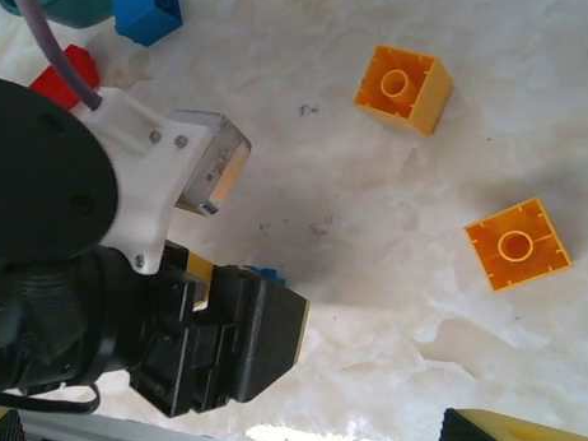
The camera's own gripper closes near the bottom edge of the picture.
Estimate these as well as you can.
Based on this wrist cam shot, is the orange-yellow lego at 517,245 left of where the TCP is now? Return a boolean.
False

